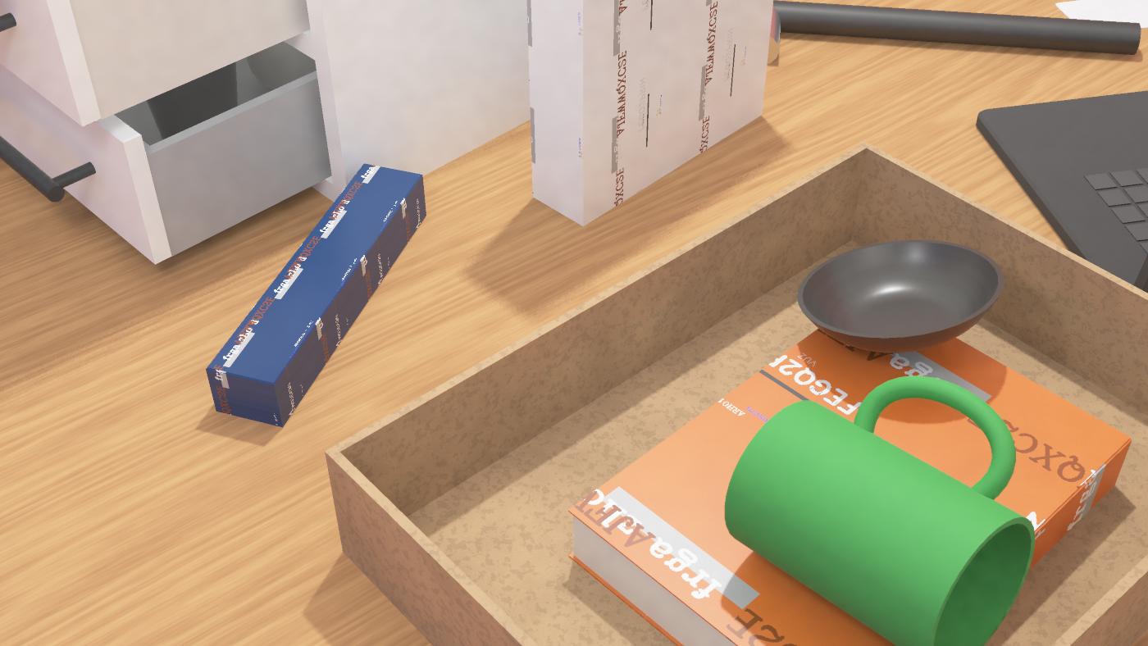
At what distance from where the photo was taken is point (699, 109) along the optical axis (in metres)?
0.95

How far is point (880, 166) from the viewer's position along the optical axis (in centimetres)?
85.0

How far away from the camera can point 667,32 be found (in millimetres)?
883

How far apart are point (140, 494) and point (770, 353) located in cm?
36.6

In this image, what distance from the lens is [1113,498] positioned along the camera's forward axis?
2.398 feet

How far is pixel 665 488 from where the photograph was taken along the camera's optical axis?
69.0 centimetres

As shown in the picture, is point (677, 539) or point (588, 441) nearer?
point (677, 539)

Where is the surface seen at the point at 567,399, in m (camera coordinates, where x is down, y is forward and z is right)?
(0.043, 0.770, -0.003)

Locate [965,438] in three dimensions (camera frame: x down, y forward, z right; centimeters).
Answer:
(6.0, 71.5, 20.3)

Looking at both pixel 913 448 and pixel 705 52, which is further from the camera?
pixel 705 52

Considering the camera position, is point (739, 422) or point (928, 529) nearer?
point (928, 529)

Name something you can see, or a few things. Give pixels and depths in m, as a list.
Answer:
- mug (885, 518): 0.573 m
- box (316, 297): 0.810 m

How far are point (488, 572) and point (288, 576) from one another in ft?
0.33

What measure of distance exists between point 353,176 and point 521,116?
0.500ft

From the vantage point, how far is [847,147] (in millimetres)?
986

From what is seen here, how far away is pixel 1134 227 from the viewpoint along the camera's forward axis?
892 mm

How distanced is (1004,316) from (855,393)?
0.14 metres

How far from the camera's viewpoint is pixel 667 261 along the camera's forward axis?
0.77 m
